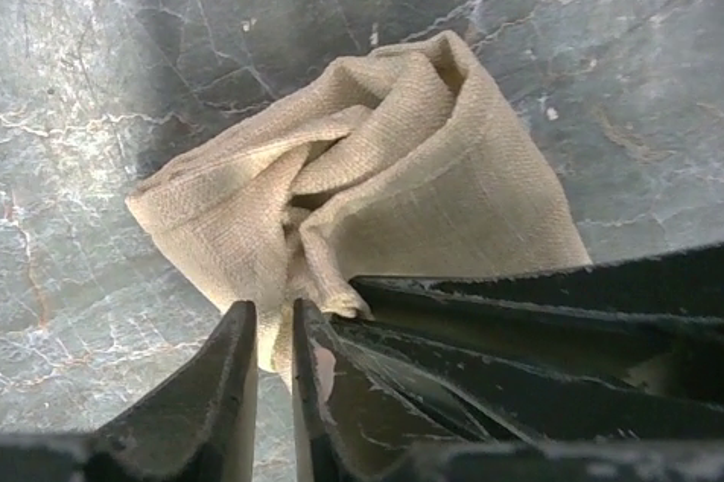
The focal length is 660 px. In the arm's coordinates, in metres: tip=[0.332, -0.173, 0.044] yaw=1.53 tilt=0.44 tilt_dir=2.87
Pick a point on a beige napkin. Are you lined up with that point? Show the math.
Beige napkin: at (385, 177)
Going straight down, the gripper lands at: (270, 300)
Gap right in the picture ≈ 0.025 m
Gap up in the picture ≈ 0.030 m
Picture right, in the arm's axes = (cos(yaw), sin(yaw)) = (cos(1.53), sin(1.53)) = (0.041, 0.999)
Picture up, in the arm's axes = (-sin(yaw), cos(yaw)) = (-0.999, 0.041)
Move = gap right × picture right + gap up × picture up = 0.025 × (0.041, 0.999) + 0.030 × (-0.999, 0.041) = (-0.029, 0.026) m
New position = tip + move = (0.332, -0.173) + (-0.029, 0.026) = (0.303, -0.147) m
Length of the move = √((-0.029)² + 0.026²) = 0.039 m
Lined up (within 0.02 m)? 0.039 ≥ 0.02, so no
